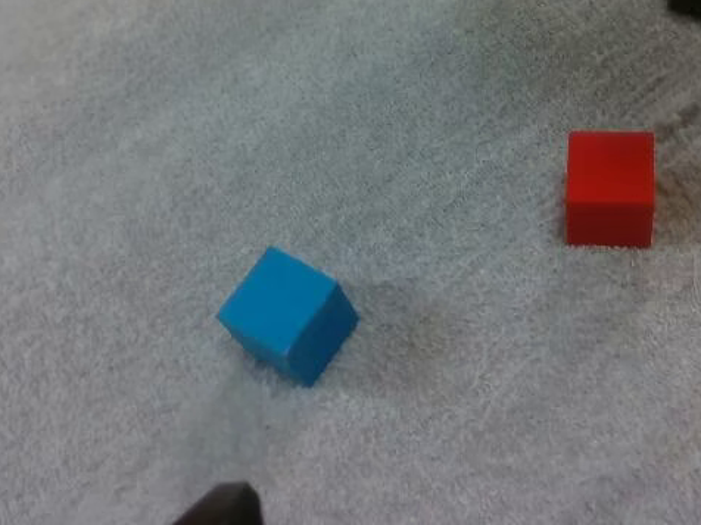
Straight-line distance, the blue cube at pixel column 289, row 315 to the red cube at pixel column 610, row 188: 11 centimeters.
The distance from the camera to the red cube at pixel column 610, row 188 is 29 centimeters.
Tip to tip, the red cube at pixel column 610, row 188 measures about 4 centimeters.
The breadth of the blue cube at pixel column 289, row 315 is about 4 centimeters.
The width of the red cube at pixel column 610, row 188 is 3 centimeters.
